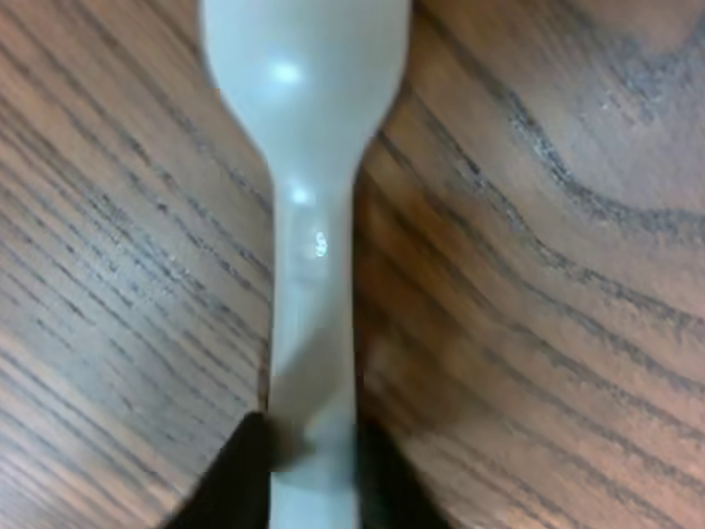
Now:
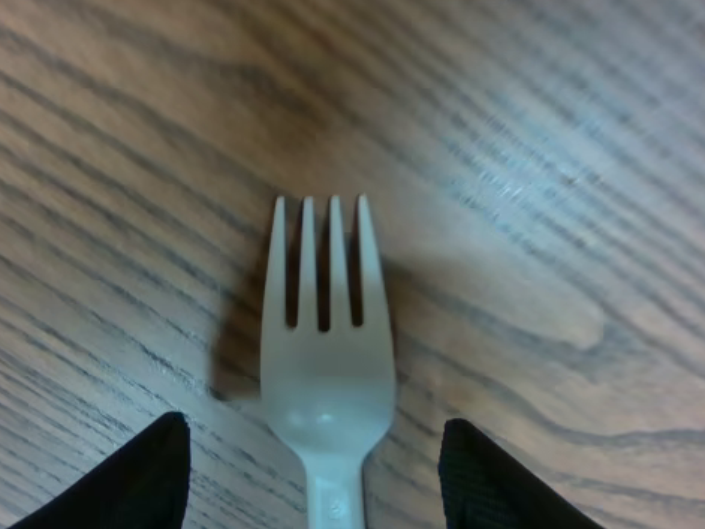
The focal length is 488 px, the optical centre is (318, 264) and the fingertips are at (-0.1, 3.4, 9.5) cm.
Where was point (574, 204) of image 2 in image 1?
out of view
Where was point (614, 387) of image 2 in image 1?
[671, 129]
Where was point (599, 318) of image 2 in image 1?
[698, 1]
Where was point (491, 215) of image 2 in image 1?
out of view
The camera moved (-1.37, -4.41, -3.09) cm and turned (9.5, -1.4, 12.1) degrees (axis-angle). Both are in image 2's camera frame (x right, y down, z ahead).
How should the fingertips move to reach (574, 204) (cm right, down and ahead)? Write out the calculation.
In image 1: out of view, so can't triangulate
Depth by eye ~ 9.2 cm
Right of the camera = (x - centre x) * depth / focal length = (574 - 318) * 9.2 / 488 = 4.8 cm
Down from the camera = (y - centre y) * depth / focal length = (204 - 264) * 9.2 / 488 = -1.1 cm
From the fingertips = (right, down, depth) - fingertips = (4.8, -1.1, 9.2) - (-0.1, 3.4, 9.5) = (4.9, -4.5, -0.3) cm
Between the fingers? no
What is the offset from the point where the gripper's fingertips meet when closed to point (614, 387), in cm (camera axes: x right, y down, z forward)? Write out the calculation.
In image 1: (671, 129)
Lens distortion: small
With the camera's turn undone = (671, 129) rotated by (-9.5, 1.4, -12.1) degrees = (647, 141)
Disparity in y = 141 - 387 = -246 px
Pixels from centre = 141 - 264 = -123 px
Depth = (focal length * move down - pixels from centre * move ahead) / disparity = (488 * (-4.41) - (-123) * (-3.09)) / (-246) = (-2152.08 - 380.07) / (-246) = -2532.15 / (-246) = 10.3 cm
Right of the camera = (x - centre x) * depth / focal length = (614 - 318) * 10.3 / 488 = 6.2 cm
Down from the camera = (y - centre y) * depth / focal length = (387 - 264) * 10.3 / 488 = 2.6 cm
From the fingertips = (right, down, depth) - fingertips = (6.2, 2.6, 10.3) - (-0.1, 3.4, 9.5) = (6.3, -0.8, 0.8) cm
Between the fingers? no
